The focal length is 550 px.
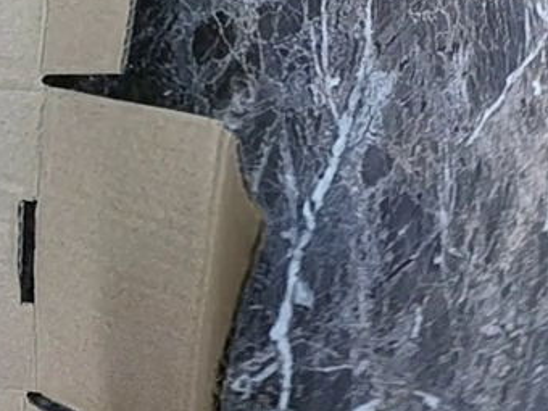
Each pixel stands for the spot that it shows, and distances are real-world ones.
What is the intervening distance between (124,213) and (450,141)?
168 mm

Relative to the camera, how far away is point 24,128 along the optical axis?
13.3cm

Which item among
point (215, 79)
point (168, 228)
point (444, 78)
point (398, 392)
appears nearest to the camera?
point (168, 228)

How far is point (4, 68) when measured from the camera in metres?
0.130

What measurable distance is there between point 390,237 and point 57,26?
0.160 meters

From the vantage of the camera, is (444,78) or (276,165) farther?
(444,78)

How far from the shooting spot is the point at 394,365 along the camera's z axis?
0.821 ft

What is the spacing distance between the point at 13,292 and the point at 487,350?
0.803 ft

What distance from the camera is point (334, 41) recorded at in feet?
0.670

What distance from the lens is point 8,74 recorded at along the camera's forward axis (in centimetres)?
13.0

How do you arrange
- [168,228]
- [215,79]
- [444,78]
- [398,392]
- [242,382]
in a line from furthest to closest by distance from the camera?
[398,392] > [444,78] > [242,382] > [215,79] > [168,228]

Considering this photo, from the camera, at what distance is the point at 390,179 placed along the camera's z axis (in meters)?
0.229

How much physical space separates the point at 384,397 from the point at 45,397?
0.164 meters

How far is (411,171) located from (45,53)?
0.158m

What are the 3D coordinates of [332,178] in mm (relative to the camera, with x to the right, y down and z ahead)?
(23, -11, 214)

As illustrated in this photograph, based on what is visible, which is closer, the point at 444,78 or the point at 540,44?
the point at 444,78

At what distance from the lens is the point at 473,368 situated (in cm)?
28.1

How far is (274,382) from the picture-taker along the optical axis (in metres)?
0.220

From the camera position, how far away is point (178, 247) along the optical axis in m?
0.116

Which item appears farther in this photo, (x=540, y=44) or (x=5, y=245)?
(x=540, y=44)

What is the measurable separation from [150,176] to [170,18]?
7.9 centimetres

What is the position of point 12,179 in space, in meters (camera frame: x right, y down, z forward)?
(-0.069, -0.006, 0.134)

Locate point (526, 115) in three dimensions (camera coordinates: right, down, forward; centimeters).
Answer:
(13.2, -4.5, 26.6)
